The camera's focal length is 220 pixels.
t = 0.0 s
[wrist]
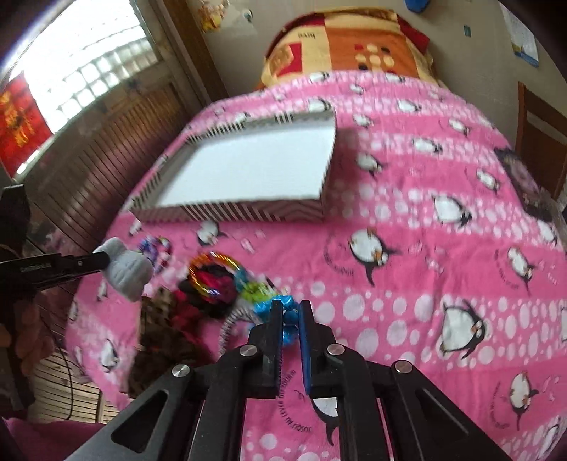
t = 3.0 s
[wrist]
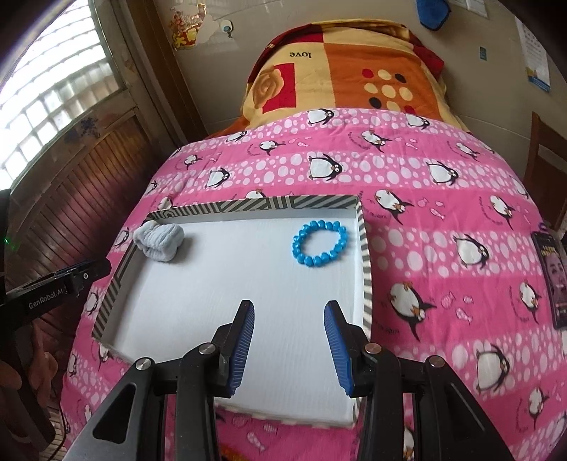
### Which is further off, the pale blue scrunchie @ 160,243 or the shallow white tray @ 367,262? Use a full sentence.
Given the pale blue scrunchie @ 160,243 and the shallow white tray @ 367,262, the farther one from the lens is the pale blue scrunchie.

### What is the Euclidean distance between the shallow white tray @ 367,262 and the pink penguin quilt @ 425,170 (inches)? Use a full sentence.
The direct distance between the shallow white tray @ 367,262 and the pink penguin quilt @ 425,170 works out to 8.4 inches.

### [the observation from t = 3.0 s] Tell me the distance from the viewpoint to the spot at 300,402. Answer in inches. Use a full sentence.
In camera coordinates, the spot at 300,402 has a depth of 6.2 inches.

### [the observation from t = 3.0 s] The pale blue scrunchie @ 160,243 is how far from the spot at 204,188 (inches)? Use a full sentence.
The 3D distance between the spot at 204,188 and the pale blue scrunchie @ 160,243 comes to 6.2 inches.

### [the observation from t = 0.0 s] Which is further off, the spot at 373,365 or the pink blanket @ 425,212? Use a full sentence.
Checking the spot at 373,365 against the pink blanket @ 425,212, the farther from the camera turns out to be the pink blanket @ 425,212.

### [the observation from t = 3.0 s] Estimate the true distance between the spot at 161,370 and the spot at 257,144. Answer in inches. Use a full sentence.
The straight-line distance between the spot at 161,370 and the spot at 257,144 is 16.5 inches.

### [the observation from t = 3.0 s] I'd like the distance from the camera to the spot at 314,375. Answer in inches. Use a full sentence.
The spot at 314,375 lies at roughly 6.6 inches from the camera.

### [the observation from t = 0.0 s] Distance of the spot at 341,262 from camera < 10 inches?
Yes.

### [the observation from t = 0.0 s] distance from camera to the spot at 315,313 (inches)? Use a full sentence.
The spot at 315,313 has a depth from the camera of 7.1 inches.

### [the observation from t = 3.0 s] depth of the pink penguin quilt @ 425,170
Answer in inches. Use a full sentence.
The pink penguin quilt @ 425,170 has a depth from the camera of 10.6 inches.

